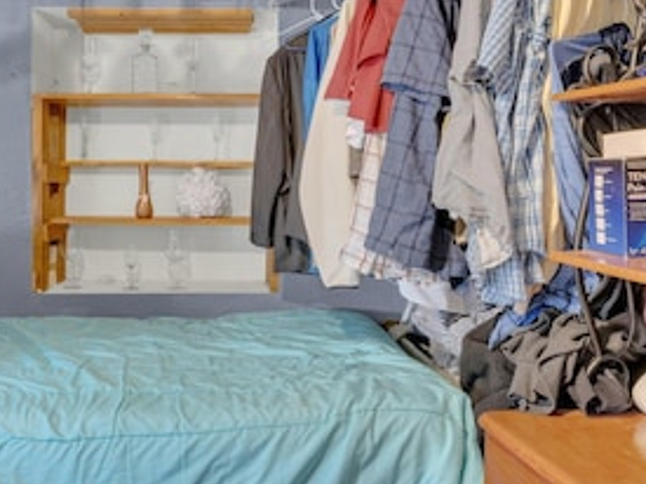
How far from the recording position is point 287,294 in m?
2.96

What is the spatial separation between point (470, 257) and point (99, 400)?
3.31ft

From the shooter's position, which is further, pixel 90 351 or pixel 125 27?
pixel 125 27

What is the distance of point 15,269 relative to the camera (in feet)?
8.98

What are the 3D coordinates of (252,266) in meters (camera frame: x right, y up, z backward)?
(-0.35, -0.11, -3.02)

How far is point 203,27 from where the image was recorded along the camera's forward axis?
2.75 meters

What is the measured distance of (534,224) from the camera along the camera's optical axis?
153 centimetres

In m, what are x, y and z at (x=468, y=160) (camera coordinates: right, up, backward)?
(0.34, 0.20, -1.57)

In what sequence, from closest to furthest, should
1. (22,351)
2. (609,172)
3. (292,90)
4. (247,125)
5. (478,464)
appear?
(609,172) → (478,464) → (22,351) → (292,90) → (247,125)

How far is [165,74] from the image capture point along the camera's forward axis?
2.81 metres

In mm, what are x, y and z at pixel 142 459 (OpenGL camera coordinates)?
(-441, -514, -1532)

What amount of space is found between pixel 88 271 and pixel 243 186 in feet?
2.73

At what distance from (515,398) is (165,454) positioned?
2.67 ft

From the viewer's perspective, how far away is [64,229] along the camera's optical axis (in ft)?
9.32

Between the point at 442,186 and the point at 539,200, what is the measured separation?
21 centimetres

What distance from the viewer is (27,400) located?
159cm

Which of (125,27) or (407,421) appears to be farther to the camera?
(125,27)

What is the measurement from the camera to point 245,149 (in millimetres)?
2913

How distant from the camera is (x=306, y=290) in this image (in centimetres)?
297

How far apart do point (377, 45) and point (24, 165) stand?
178 cm

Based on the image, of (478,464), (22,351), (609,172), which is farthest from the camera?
(22,351)

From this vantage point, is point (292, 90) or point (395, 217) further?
point (292, 90)

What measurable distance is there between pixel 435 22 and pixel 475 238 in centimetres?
56
